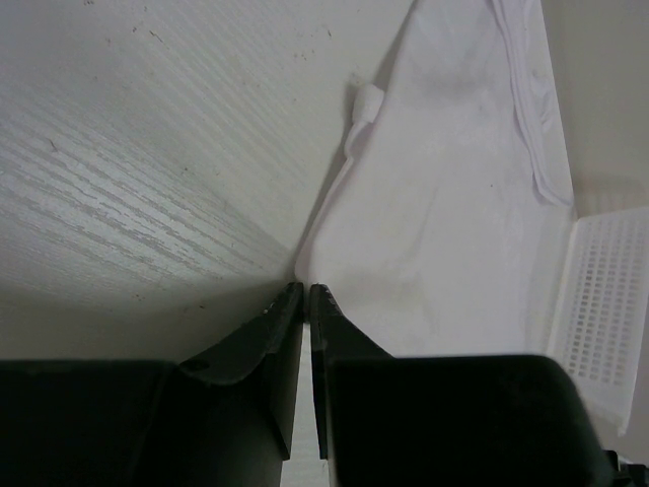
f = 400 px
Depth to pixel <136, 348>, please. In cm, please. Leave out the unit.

10.8

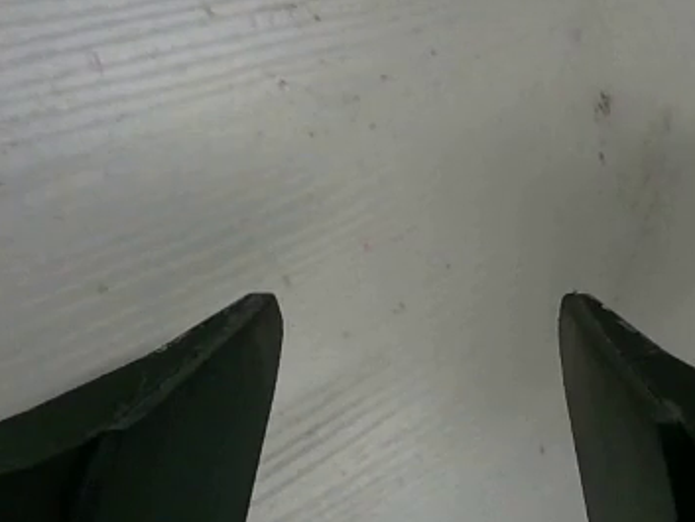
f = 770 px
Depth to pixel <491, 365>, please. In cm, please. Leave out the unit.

23.2

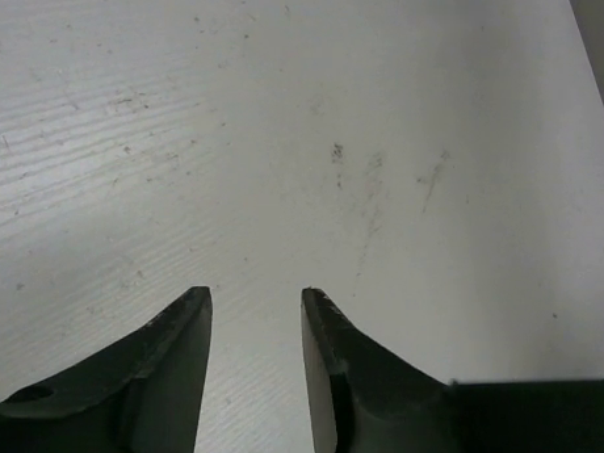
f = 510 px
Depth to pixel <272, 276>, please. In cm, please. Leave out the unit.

24.0

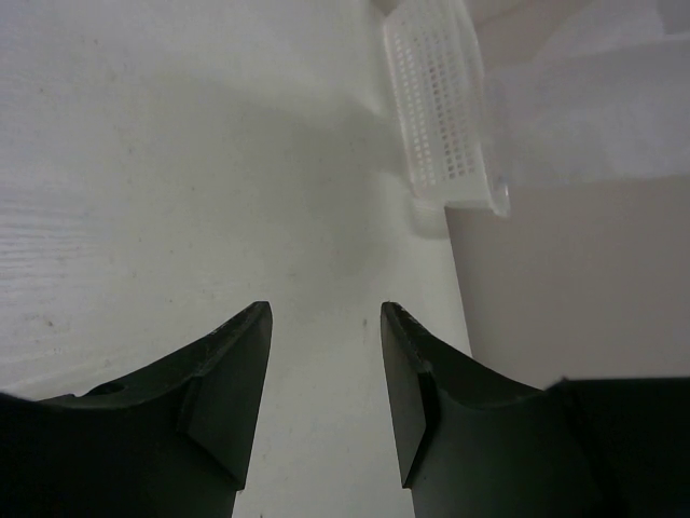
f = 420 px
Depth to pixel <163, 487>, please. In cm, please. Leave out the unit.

6.7

